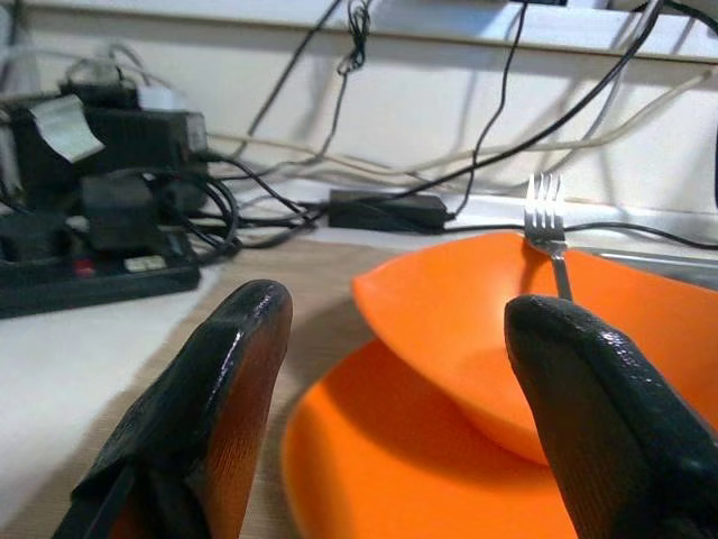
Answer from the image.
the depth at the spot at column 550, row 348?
8.2 cm from the camera.

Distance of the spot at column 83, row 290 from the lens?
Approximately 31.2 cm.

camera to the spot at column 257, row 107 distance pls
Estimated at 53.9 cm.

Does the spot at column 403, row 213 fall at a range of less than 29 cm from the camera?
Nope

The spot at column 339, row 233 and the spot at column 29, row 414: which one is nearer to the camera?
It's the spot at column 29, row 414.

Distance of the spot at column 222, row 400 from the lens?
Around 6.3 cm.

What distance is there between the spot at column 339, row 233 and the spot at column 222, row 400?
The distance is about 44.3 cm.

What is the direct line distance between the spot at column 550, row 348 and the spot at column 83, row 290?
Close to 32.3 cm.

